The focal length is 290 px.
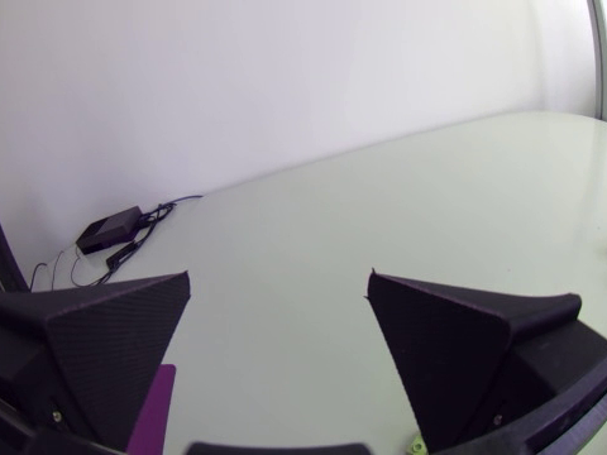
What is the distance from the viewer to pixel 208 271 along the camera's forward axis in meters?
0.525

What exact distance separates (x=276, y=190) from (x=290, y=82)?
28.0 centimetres

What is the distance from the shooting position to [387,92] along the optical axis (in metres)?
0.698

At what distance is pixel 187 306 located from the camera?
1.498 feet

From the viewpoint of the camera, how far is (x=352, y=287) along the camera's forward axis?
1.334ft

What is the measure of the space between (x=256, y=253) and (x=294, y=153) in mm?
361

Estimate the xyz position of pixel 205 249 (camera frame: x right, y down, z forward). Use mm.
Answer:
(-207, 49, 586)

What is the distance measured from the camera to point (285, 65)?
63.6 cm

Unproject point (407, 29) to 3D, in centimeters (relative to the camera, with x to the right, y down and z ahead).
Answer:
(29.3, -51.2, 59.4)

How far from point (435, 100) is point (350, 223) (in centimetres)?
50.0

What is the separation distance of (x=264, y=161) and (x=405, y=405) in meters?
0.689

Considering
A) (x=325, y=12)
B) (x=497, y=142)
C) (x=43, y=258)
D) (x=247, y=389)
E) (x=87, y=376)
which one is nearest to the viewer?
(x=87, y=376)

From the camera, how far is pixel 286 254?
50.6cm

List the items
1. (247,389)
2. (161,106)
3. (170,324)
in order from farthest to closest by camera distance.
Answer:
1. (161,106)
2. (247,389)
3. (170,324)

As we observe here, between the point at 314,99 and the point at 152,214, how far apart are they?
1.937ft

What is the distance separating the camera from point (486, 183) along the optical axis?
1.617 ft

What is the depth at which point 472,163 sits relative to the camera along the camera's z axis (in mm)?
565

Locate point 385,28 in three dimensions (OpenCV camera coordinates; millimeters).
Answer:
(226, -504, 592)

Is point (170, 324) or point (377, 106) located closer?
point (170, 324)

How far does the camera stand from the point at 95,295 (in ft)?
0.190

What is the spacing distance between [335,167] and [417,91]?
33.0 centimetres
